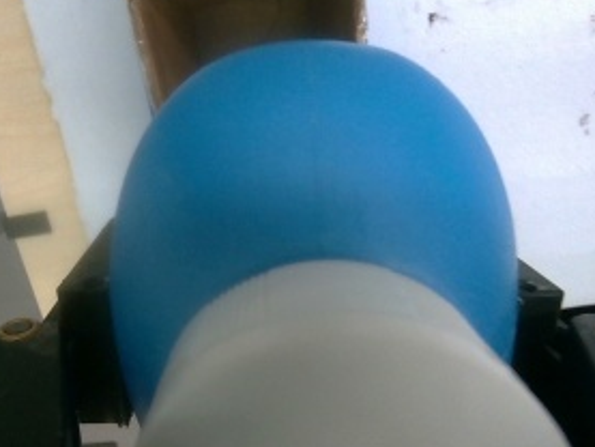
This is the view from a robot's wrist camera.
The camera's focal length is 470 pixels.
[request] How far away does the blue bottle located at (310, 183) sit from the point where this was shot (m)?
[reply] 0.078m
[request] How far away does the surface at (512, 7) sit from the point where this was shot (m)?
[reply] 0.358m
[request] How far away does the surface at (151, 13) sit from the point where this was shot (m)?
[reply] 0.216m
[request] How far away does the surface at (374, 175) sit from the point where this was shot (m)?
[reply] 0.080m
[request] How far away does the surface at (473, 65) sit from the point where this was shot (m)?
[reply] 0.367m
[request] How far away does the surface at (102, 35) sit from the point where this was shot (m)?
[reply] 0.349m
